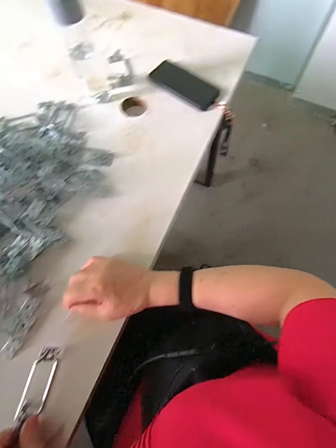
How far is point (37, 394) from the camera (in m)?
0.337
